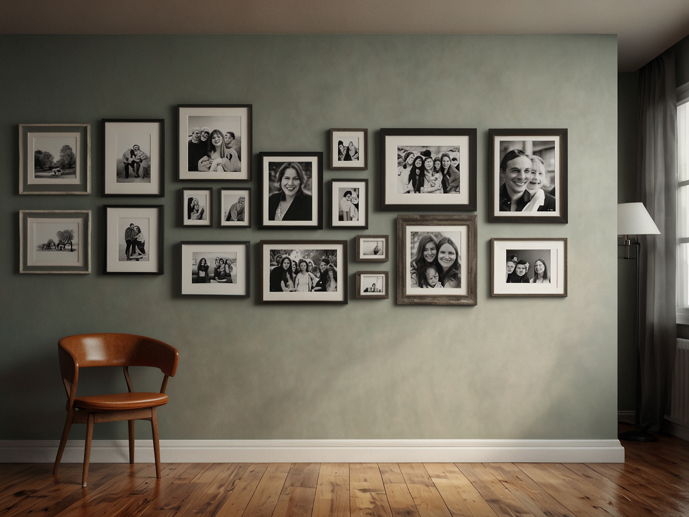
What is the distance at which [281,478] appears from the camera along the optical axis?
3031 millimetres

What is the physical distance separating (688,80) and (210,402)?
4.08 meters

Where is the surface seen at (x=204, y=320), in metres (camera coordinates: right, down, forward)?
(-0.95, 0.42, 3.44)

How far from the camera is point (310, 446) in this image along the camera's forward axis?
3361mm

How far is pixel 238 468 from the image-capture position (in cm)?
323

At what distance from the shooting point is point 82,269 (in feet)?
11.3

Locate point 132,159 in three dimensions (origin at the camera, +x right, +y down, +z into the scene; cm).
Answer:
(-145, -67, 346)

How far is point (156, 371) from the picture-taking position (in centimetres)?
342

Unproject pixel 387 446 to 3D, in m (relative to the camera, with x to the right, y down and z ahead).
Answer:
(0.29, 1.24, 3.36)

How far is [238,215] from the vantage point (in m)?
3.44

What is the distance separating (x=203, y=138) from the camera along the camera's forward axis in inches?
136

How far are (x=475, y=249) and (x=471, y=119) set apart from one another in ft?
2.91

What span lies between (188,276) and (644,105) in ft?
12.3

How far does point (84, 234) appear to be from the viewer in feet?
11.3

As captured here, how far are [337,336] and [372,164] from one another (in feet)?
3.93

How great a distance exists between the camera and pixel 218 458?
132 inches

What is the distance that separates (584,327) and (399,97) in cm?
200

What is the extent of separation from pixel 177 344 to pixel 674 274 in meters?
3.62
